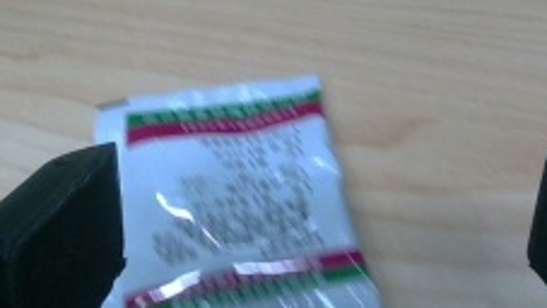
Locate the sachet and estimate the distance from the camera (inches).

column 239, row 224, 5.1 inches

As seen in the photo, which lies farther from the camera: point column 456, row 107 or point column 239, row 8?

Point column 239, row 8

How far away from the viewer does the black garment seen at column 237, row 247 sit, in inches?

No black garment visible

